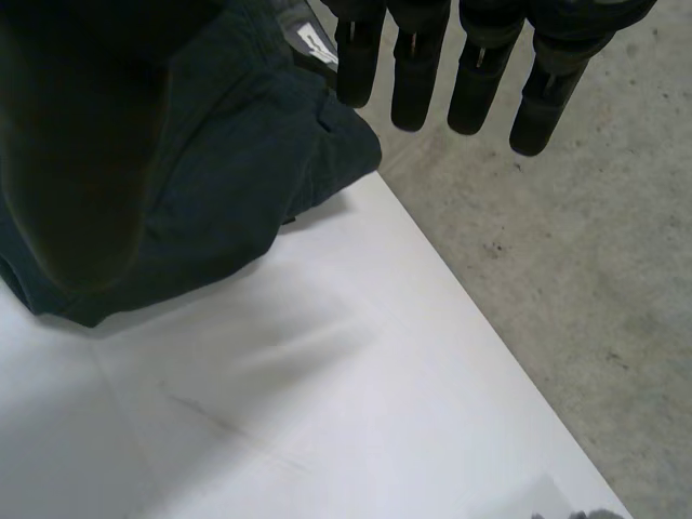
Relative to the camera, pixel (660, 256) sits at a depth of 539 millimetres.
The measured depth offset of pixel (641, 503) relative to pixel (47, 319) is 388 millimetres.
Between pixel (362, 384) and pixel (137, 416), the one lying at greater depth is pixel (362, 384).
